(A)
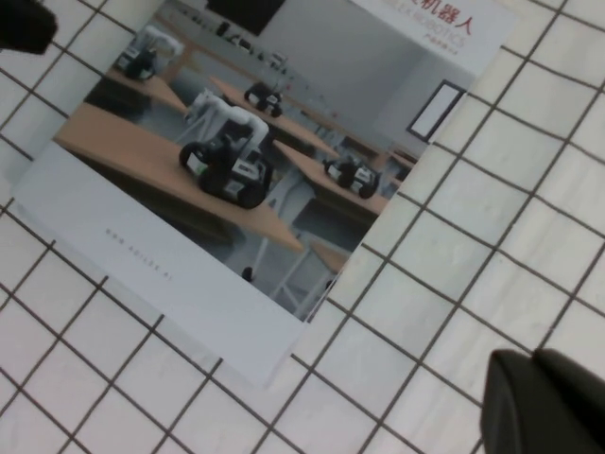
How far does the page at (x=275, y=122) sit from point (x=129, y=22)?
14.3 centimeters
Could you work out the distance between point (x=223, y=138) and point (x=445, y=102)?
14.4 centimeters
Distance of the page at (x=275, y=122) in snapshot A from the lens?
37.5 centimeters
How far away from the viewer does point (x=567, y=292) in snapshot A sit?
32.1 centimeters
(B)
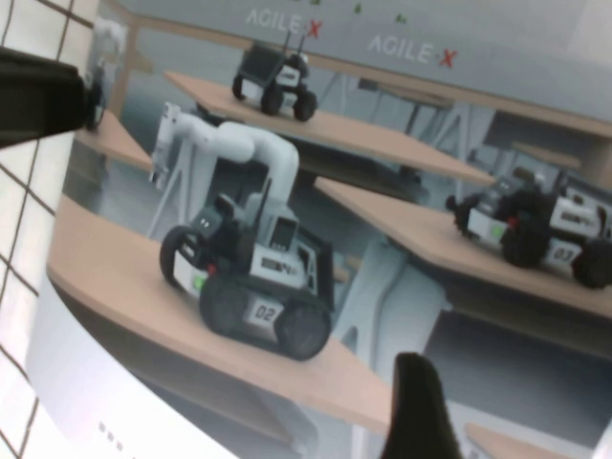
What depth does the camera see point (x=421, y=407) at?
9.4 centimeters
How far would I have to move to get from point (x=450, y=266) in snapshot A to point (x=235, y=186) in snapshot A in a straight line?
14.1 centimeters
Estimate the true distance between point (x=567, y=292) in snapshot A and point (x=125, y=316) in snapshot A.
26.4 centimeters
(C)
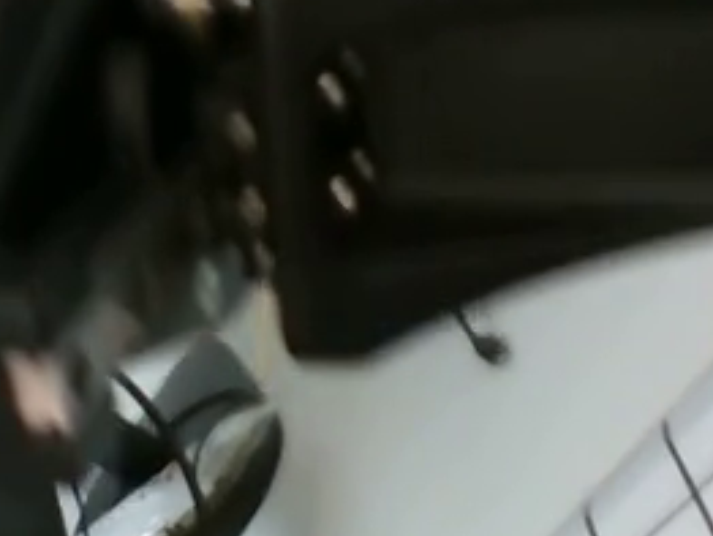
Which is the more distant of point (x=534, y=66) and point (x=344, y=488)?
point (x=344, y=488)
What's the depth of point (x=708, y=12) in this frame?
17.2 centimeters
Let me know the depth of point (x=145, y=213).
20.0 centimeters
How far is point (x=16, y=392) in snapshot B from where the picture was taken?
27.5 centimeters
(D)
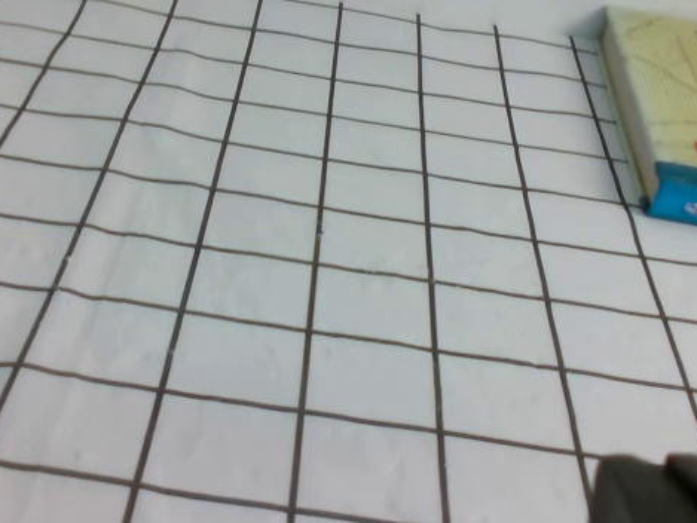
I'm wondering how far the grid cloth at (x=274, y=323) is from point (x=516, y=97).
23.3 centimeters
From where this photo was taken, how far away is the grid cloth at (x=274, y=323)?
33.5 centimeters
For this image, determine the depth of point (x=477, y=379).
33.3 centimeters
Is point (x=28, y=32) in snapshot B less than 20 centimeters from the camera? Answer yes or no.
no
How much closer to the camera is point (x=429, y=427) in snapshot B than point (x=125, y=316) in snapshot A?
27.7 centimeters
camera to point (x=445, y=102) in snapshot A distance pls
36.5 centimeters
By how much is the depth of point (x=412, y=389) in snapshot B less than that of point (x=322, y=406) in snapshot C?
74.4 centimeters
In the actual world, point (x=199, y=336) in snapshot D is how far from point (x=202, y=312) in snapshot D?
1.3 centimeters
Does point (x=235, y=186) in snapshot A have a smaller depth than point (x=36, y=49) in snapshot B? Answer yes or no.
no
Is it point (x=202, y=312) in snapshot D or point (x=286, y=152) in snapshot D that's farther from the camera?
point (x=286, y=152) in snapshot D
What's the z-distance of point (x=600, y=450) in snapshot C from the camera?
60.1 centimeters
